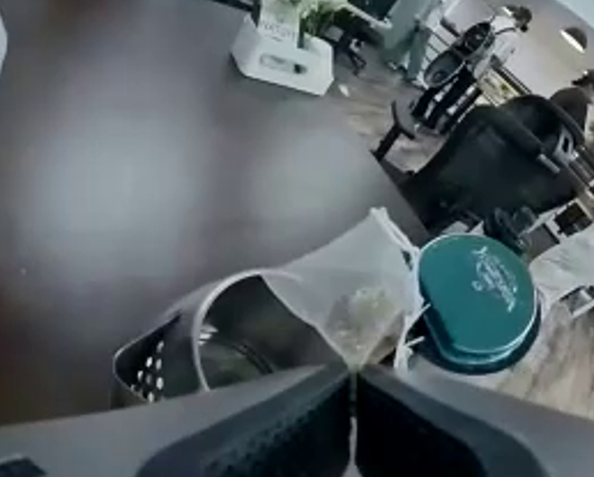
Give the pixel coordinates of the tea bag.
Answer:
(348, 273)

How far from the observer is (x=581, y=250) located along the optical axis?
1.338m

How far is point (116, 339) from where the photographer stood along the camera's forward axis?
33.0 cm

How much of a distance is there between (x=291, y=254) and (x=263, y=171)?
0.163 m

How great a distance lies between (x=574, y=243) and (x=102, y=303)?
73.30 inches

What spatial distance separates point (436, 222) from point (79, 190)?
1.071m

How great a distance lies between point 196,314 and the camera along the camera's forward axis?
171 mm

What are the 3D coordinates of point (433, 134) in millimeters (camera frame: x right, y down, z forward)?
(1501, -1142, 3512)

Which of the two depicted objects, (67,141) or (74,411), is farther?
(67,141)

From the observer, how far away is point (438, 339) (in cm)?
18.2

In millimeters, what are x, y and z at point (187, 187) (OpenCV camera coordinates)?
(-155, -69, 485)

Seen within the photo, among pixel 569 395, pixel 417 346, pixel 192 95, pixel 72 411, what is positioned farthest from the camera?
pixel 569 395

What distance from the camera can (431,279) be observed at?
0.636 feet

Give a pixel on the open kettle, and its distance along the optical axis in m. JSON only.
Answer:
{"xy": [192, 337], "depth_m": 0.164}

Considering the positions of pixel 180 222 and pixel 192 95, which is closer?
pixel 180 222

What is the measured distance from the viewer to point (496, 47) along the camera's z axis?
9.514 feet

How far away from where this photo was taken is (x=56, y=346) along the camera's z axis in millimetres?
298

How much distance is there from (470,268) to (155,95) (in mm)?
577

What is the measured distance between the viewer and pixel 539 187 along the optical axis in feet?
3.057
